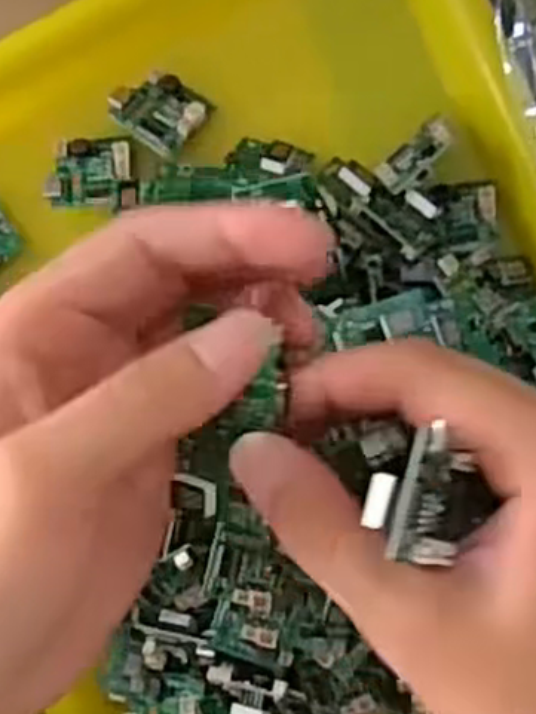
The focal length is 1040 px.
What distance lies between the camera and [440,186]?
379 mm

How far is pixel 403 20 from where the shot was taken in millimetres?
393

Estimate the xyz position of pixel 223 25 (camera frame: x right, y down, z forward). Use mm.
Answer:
(-16, -119, 380)

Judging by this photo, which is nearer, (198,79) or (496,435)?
(496,435)

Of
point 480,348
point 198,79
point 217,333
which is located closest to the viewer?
point 217,333

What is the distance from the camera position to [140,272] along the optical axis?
252 millimetres

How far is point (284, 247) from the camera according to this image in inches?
9.83

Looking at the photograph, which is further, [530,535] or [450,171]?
[450,171]

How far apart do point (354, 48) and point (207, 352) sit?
0.666 feet

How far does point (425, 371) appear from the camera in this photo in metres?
0.25

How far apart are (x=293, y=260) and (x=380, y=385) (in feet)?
0.12

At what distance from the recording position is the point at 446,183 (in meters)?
0.38

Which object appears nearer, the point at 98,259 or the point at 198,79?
the point at 98,259

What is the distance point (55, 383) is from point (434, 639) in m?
0.11

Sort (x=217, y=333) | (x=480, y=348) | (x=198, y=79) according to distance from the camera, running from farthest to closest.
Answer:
1. (x=198, y=79)
2. (x=480, y=348)
3. (x=217, y=333)

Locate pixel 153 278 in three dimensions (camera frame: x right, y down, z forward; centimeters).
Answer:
(-2.8, -1.9, 25.3)

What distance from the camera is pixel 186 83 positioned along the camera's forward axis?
0.38m

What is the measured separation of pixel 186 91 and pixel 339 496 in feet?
0.63

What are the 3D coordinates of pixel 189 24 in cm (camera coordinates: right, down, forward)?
(-2.8, -12.0, 38.0)

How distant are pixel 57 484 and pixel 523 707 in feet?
0.39

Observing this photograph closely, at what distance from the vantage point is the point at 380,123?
15.32 inches

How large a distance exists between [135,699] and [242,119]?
0.22 meters

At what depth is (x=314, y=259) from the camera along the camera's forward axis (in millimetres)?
252
